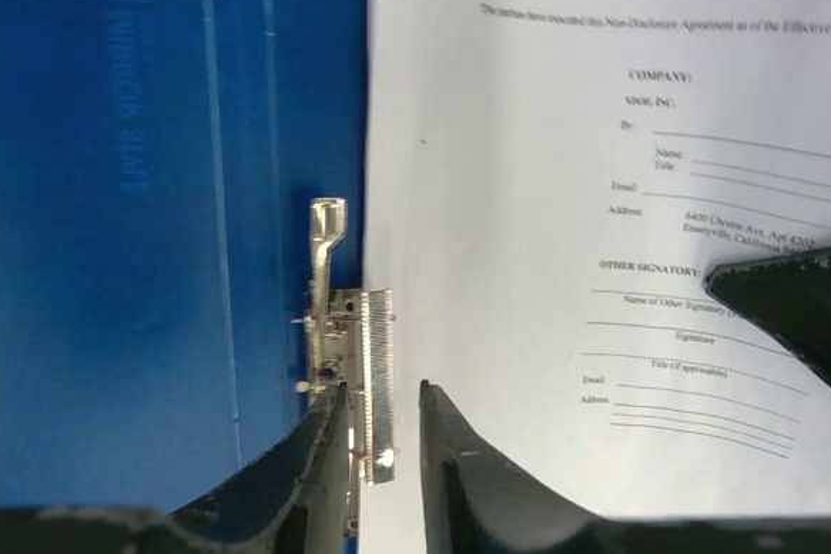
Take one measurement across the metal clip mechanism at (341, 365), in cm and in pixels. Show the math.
Physical size ≈ 3.0 cm
Endpoints: (308, 366), (392, 365)
Size in pixels = sqrt((392 - 308)^2 + (366 - 365)^2) = 84 px
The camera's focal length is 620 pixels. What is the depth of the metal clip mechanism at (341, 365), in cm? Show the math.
Depth = focal length * physical size / size in pixels = 620 * 3.0 / 84 = 22.1 cm
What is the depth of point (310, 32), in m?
0.198
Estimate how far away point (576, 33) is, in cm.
21.7
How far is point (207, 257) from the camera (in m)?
0.206
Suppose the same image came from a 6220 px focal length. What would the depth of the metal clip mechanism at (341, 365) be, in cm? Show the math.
Depth = focal length * physical size / size in pixels = 6220 * 3.0 / 84 = 222.1 cm
